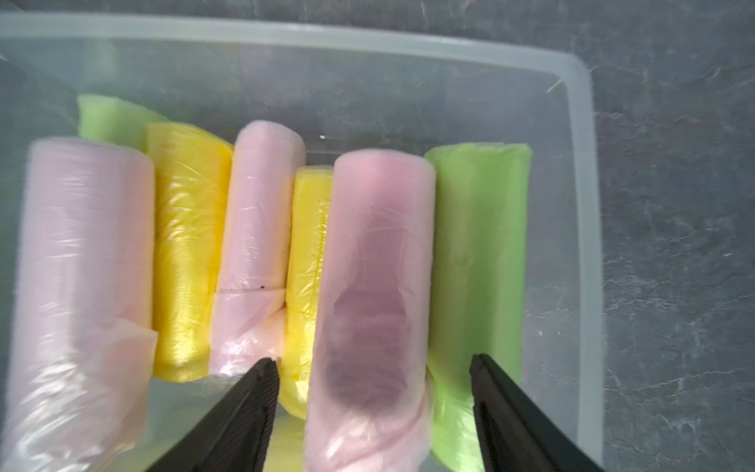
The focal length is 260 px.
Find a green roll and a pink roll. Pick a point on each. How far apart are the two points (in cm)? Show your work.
Green roll: pixel (483, 171), depth ≈ 12.3 cm
Pink roll: pixel (368, 408), depth ≈ 11.1 cm
Offset across the image ≈ 11.0 cm
Depth offset = 12.3 - 11.1 = 1.2 cm
Straight-line distance = √(offset across the image² + depth offset²) = √(11.0² + 1.2²) = 11.1 cm
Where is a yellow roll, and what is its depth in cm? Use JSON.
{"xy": [190, 154], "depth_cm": 15.6}
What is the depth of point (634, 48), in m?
0.233
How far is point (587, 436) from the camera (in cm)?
20.9
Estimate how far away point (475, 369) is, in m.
0.098
